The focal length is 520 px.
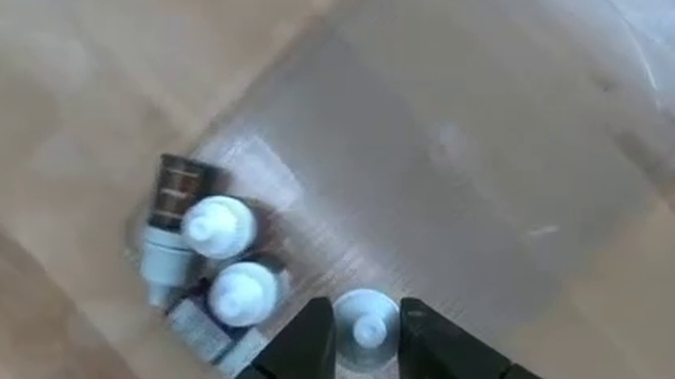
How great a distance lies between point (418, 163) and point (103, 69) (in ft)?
0.379

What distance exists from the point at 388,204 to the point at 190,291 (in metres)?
0.072

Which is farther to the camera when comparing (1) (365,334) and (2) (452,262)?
(2) (452,262)

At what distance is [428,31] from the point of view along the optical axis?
0.601 feet

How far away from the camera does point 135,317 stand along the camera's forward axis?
18.1 centimetres

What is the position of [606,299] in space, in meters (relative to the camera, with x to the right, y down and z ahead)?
(0.091, 0.037, 0.178)

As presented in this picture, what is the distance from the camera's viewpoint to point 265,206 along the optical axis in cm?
18.2

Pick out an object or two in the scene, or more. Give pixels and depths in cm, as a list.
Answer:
- small food coloring bottle [364,334]: 10.4 cm

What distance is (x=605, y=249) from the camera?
0.178 meters

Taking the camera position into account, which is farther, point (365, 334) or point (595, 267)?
point (595, 267)

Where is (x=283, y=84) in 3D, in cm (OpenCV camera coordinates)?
(-1.9, -3.6, 18.4)

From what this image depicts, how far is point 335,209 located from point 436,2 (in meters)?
0.078

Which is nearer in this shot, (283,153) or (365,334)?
(365,334)

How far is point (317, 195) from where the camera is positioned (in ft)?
0.596

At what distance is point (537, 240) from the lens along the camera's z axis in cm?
17.9

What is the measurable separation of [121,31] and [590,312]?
19.0 centimetres

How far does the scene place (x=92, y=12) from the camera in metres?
0.186

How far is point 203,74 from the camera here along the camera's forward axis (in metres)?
0.184
